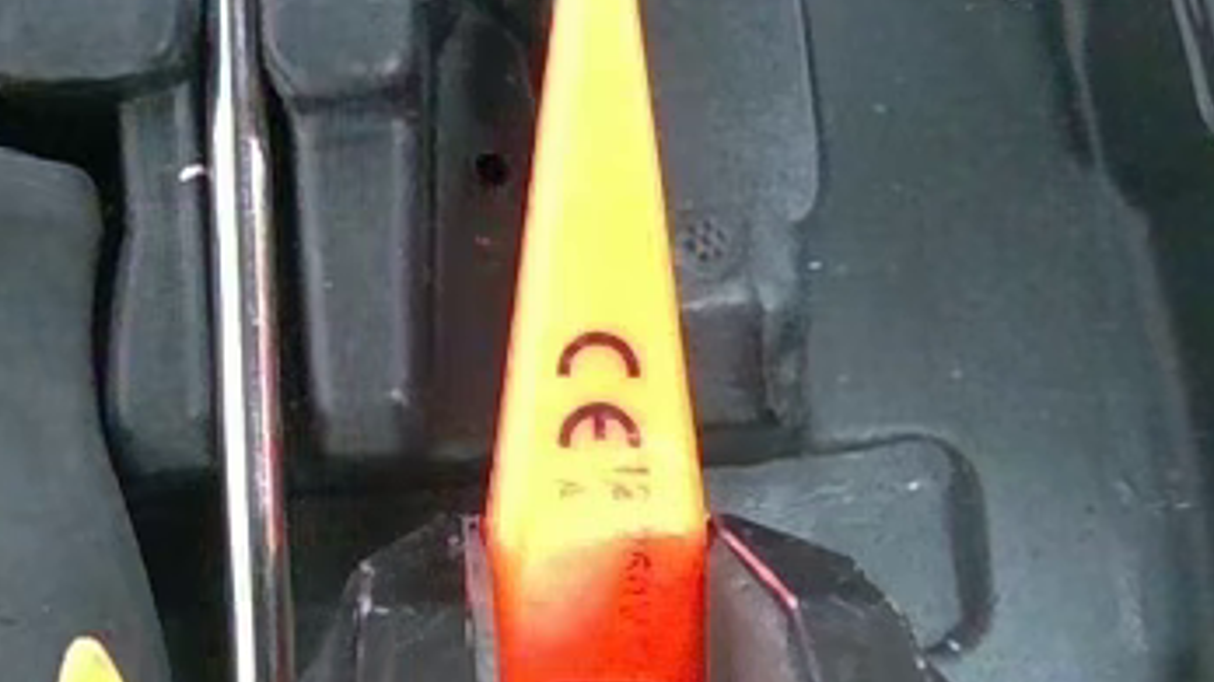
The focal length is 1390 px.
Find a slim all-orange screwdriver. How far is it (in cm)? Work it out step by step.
Position in the image: (600, 491)
Opposite edges: (487, 510), (704, 509)
Size in the image = sqrt((704 - 487)^2 + (510 - 509)^2) = 217 px
Physical size ≈ 1.5 cm
Depth = focal length * physical size / size in the image = 1390 * 1.5 / 217 = 9.6 cm
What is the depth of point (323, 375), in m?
0.110
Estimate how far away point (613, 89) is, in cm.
9.6
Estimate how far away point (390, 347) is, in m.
0.110
